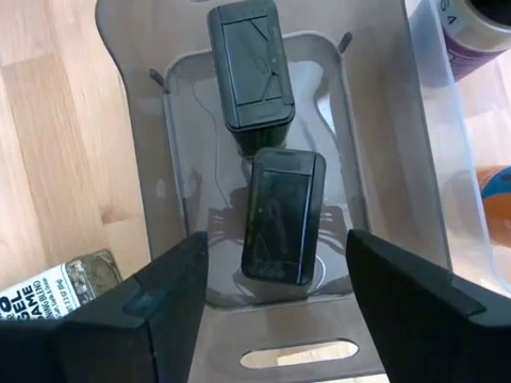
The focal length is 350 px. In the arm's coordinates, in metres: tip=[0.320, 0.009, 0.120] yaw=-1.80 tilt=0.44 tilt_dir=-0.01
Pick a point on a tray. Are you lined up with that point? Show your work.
Tray: at (369, 128)
Spot straight below the gripper: (273, 243)
Gap right in the picture ≈ 0.063 m
Gap up in the picture ≈ 0.071 m
Picture right, in the arm's axes = (cos(yaw), sin(yaw)) = (cos(-1.80), sin(-1.80)) = (-0.227, -0.974)
Picture up, in the arm's axes = (-sin(yaw), cos(yaw)) = (0.974, -0.227)
Move = gap right * picture right + gap up * picture up = 0.063 * (-0.227, -0.974) + 0.071 * (0.974, -0.227) = (0.055, -0.077) m
Goal = tip + move = (0.320, 0.009) + (0.055, -0.077) = (0.375, -0.068) m
Length of the move = sqrt(0.055^2 + (-0.077)^2) = 0.095 m
Lined up (within 0.02 m)? 0.095 >= 0.02, so no
